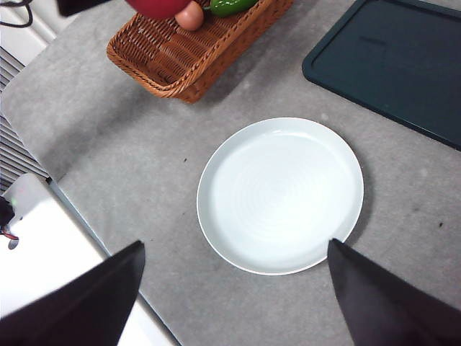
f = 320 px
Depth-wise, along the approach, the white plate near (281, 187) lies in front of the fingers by 236 millimetres.
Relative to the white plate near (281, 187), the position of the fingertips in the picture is lower.
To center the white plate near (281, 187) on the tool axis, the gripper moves 51 millimetres to the right and 78 millimetres down.
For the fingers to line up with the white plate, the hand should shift 51 millimetres to the right.
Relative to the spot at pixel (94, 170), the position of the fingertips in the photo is lower.
